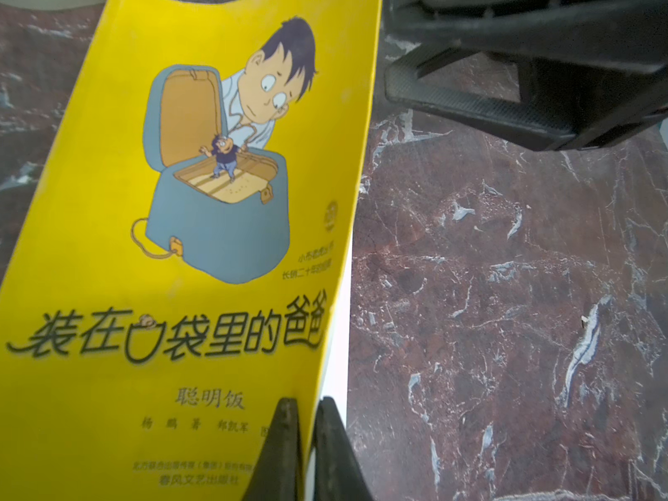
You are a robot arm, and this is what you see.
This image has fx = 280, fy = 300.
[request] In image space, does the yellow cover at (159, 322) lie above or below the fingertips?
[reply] above
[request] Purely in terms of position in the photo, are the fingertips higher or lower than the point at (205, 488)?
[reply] higher
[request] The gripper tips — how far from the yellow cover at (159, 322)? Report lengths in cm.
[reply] 6.5
